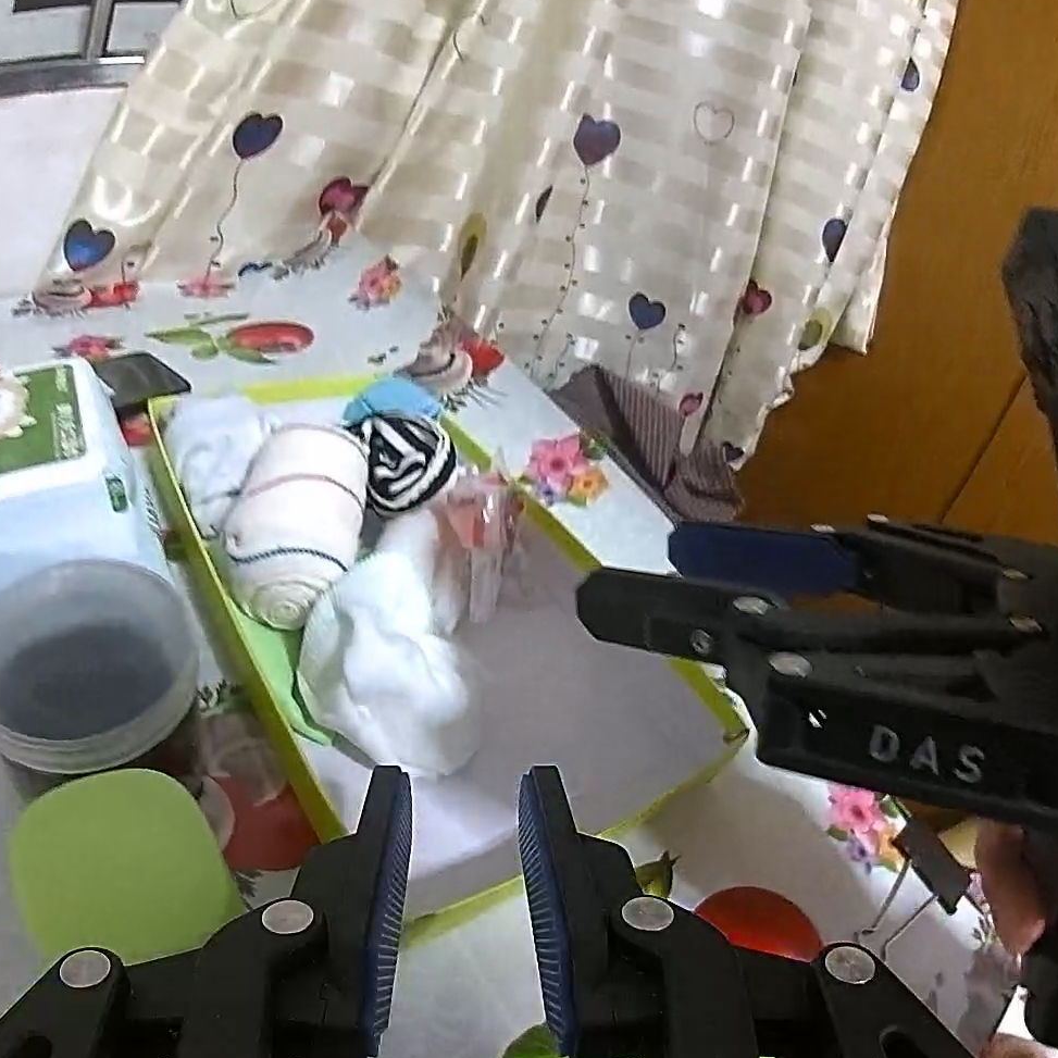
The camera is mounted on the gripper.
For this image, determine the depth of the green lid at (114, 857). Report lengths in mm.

122 mm

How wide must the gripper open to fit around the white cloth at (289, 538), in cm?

4.8 cm

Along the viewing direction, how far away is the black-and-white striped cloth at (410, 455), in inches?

11.0 in

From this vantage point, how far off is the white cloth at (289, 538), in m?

0.218 m

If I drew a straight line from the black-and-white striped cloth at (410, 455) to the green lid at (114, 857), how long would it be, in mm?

205 mm

